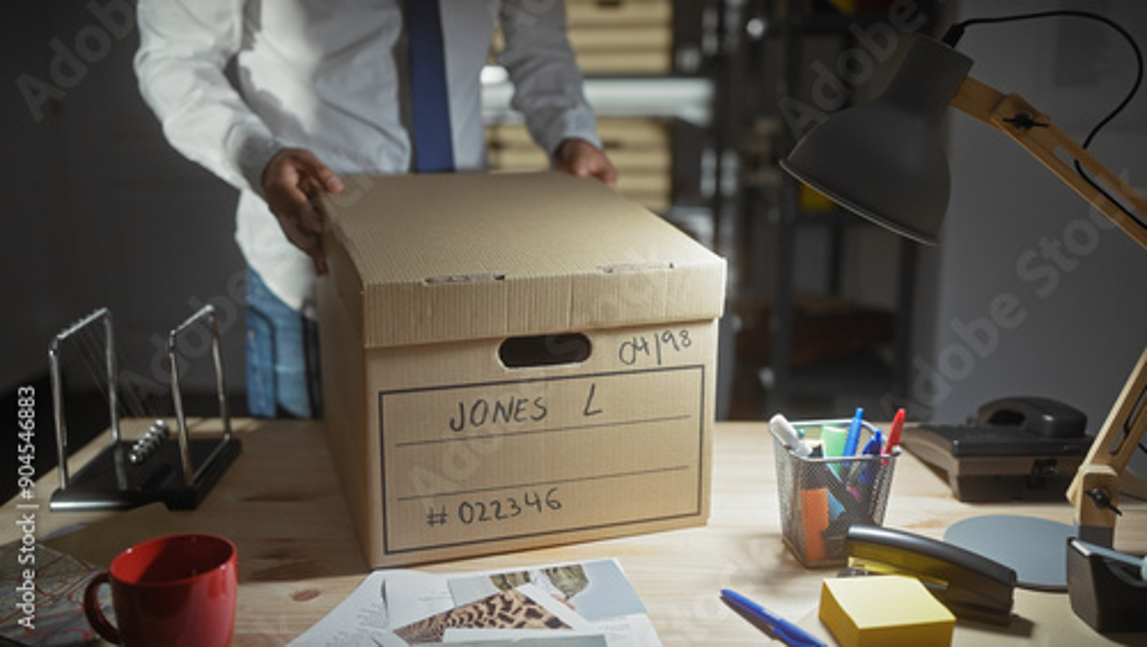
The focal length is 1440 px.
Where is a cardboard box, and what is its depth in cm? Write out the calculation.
Pixel: (512, 365)
Edge pixels: (320, 297), (709, 430)
Size in the image = sqrt((709 - 320)^2 + (430 - 297)^2) = 411 px
True size ≈ 36.5 cm
Distance from the camera = focal length * true size / size in the image = 1440 * 36.5 / 411 = 127.9 cm
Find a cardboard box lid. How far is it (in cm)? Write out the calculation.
Pixel: (508, 260)
Edge pixels: (329, 246), (723, 269)
Size in the image = sqrt((723 - 329)^2 + (269 - 246)^2) = 395 px
True size ≈ 35.0 cm
Distance from the camera = focal length * true size / size in the image = 1440 * 35.0 / 395 = 127.6 cm
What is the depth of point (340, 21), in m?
1.835
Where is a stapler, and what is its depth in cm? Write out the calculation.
Pixel: (934, 570)
Edge pixels: (845, 538), (1012, 599)
Size in the image = sqrt((1012 - 845)^2 + (599 - 538)^2) = 178 px
True size ≈ 14.6 cm
Distance from the camera = focal length * true size / size in the image = 1440 * 14.6 / 178 = 118.1 cm
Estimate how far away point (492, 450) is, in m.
1.266
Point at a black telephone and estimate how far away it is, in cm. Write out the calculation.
Pixel: (1005, 448)
Edge pixels: (909, 450), (1090, 441)
Size in the image = sqrt((1090 - 909)^2 + (450 - 441)^2) = 181 px
True size ≈ 17.7 cm
Distance from the camera = focal length * true size / size in the image = 1440 * 17.7 / 181 = 140.8 cm
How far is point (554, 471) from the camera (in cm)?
129.1
